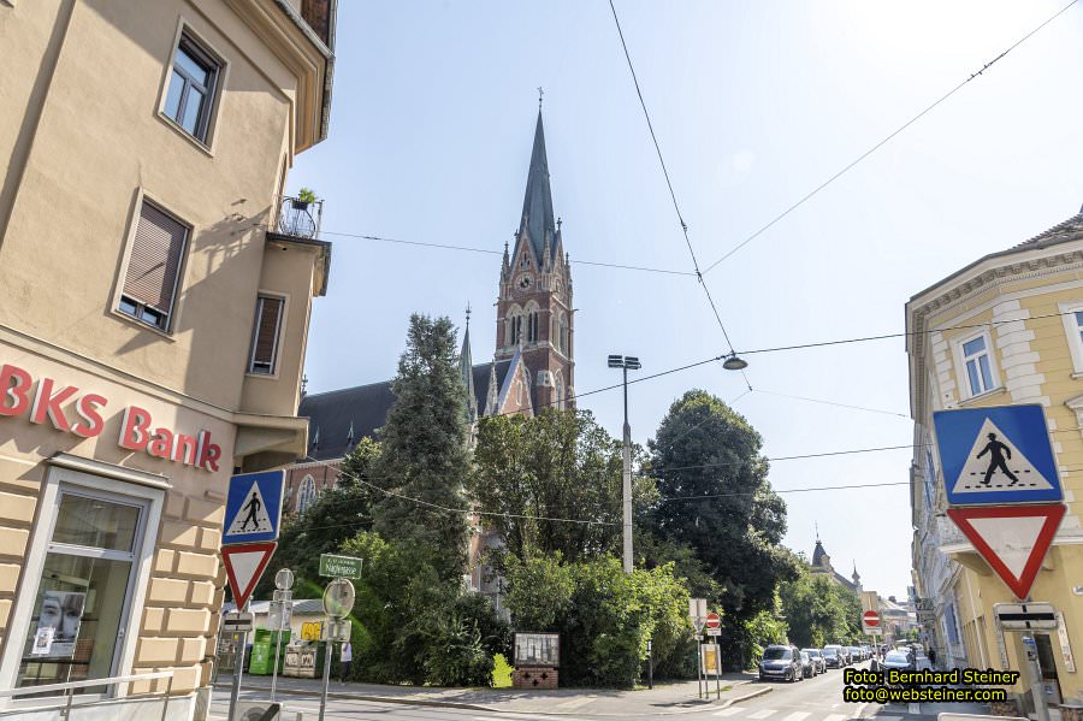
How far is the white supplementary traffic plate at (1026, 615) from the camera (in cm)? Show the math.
Edges: (995, 617), (1058, 617)
Real size ≈ 37.3 cm
Apparent size = 1058 - 995 = 63 px
Focal length ≈ 680 px
Depth = focal length · real size / apparent size = 680 · 37.3 / 63 = 402.6 cm
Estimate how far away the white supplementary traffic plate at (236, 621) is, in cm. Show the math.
Edges: (222, 621), (253, 621)
Real size ≈ 31.0 cm
Apparent size = 253 - 222 = 31 px
Depth = focal length · real size / apparent size = 680 · 31.0 / 31 = 680.0 cm
